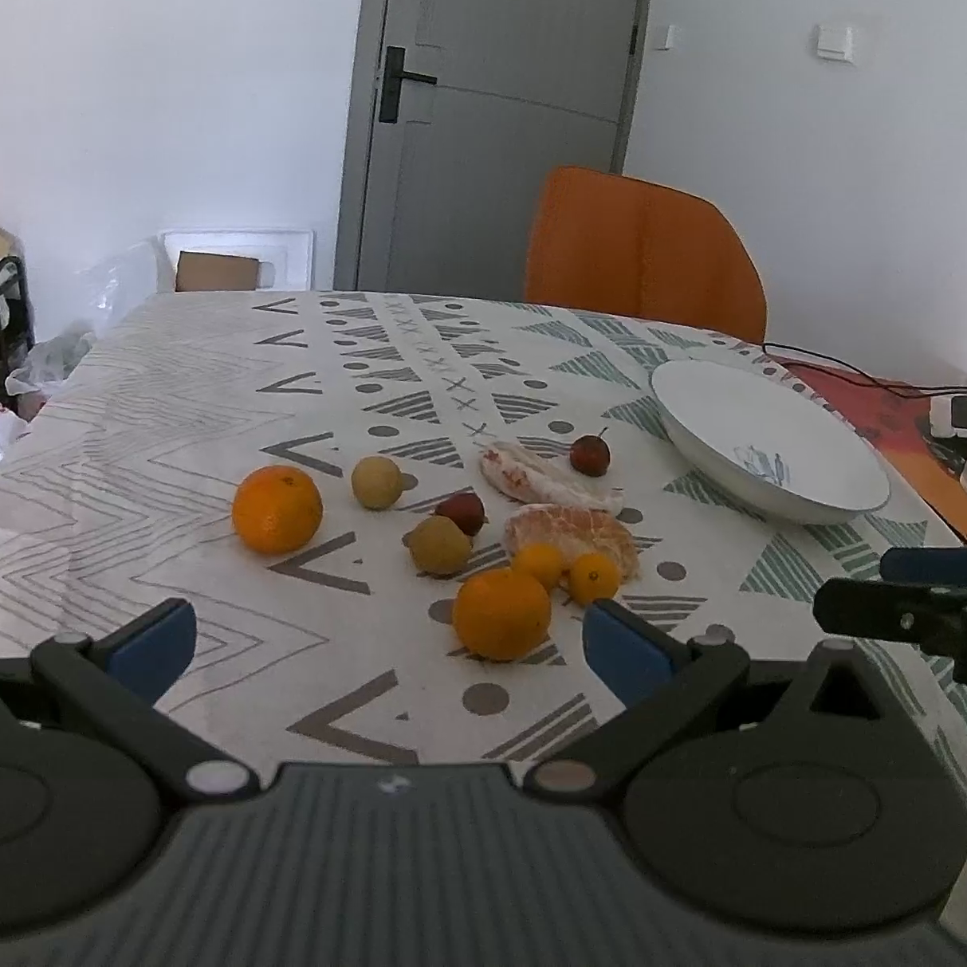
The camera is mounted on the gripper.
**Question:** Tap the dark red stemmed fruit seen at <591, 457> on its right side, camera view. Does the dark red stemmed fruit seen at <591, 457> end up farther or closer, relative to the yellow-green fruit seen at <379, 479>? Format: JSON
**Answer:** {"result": "closer"}

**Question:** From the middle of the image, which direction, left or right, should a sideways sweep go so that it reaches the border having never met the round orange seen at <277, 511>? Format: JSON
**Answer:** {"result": "right"}

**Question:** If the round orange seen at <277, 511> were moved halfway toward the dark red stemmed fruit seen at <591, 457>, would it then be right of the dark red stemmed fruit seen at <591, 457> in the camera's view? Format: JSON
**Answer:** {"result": "no"}

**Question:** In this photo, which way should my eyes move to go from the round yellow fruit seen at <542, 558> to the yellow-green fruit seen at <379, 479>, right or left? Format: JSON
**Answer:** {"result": "left"}

